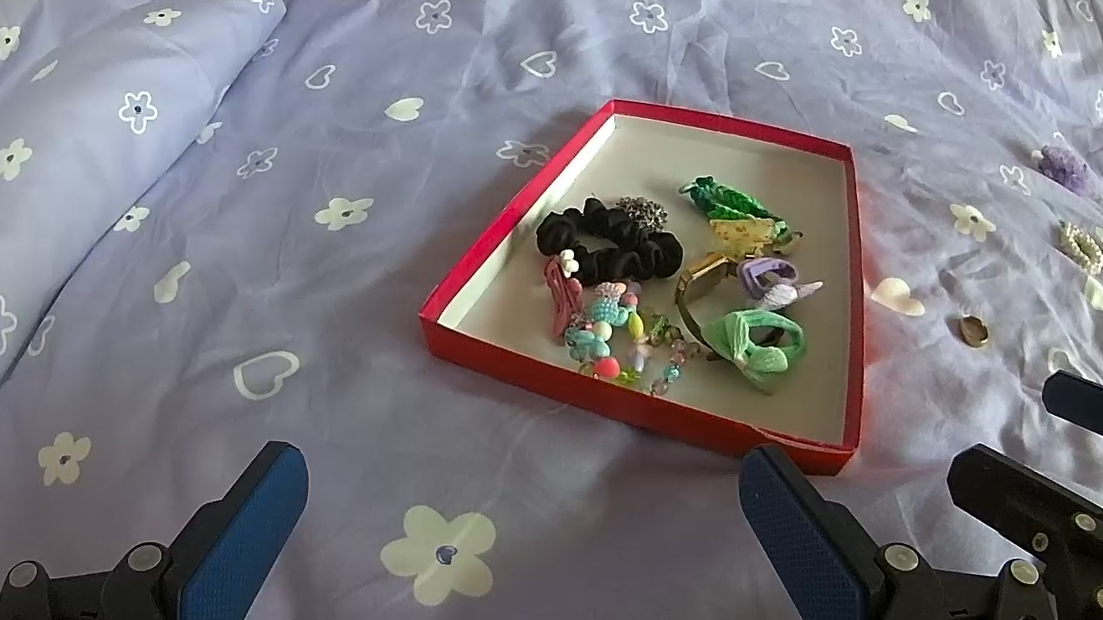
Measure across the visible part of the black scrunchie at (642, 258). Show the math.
True size ≈ 7.7 cm
Opposite edges: (544, 219), (664, 277)
Size in the image = √((664 - 544)² + (277 - 219)²) = 133 px
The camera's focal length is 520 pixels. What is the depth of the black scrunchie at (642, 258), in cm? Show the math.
Distance from the camera = focal length × true size / size in the image = 520 × 7.7 / 133 = 30.1 cm
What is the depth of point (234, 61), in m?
0.491
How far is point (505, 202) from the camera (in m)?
0.347
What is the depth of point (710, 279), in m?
0.268
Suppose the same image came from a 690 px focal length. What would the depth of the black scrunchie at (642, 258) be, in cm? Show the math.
Distance from the camera = focal length × true size / size in the image = 690 × 7.7 / 133 = 39.9 cm
